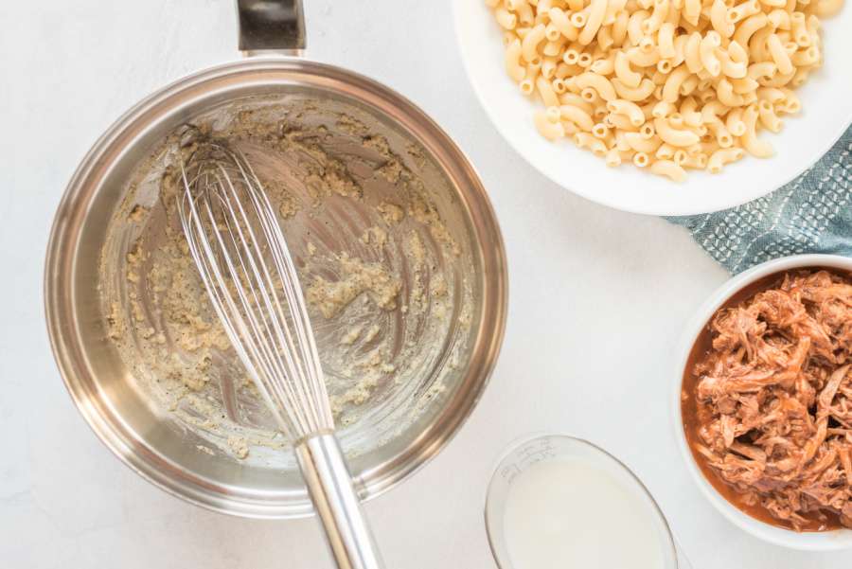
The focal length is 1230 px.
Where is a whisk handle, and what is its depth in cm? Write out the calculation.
Location: (337, 503)
Edges: (311, 436), (363, 568)
Size in pixels = sqrt((363 - 311)^2 + (568 - 436)^2) = 142 px
Real size: about 5.8 cm
Depth = focal length * real size / size in pixels = 1230 * 5.8 / 142 = 50.2 cm
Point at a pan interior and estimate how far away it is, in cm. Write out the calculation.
Location: (347, 280)
Edges: (95, 377), (464, 204)
Size in pixels = sqrt((464 - 95)^2 + (377 - 204)^2) = 408 px
Real size: about 20.6 cm
Depth = focal length * real size / size in pixels = 1230 * 20.6 / 408 = 62.1 cm
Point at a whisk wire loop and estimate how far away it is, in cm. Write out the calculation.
Location: (255, 286)
Edges: (201, 150), (309, 434)
Size in pixels = sqrt((309 - 201)^2 + (434 - 150)^2) = 304 px
Real size: about 15.1 cm
Depth = focal length * real size / size in pixels = 1230 * 15.1 / 304 = 61.1 cm
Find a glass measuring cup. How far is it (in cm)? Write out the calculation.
Location: (564, 453)
Edges: (492, 475), (659, 507)
Size in pixels = sqrt((659 - 492)^2 + (507 - 475)^2) = 170 px
Real size: about 8.5 cm
Depth = focal length * real size / size in pixels = 1230 * 8.5 / 170 = 61.5 cm
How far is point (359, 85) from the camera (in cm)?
56.1
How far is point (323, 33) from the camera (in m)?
0.640
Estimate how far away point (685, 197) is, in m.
0.610
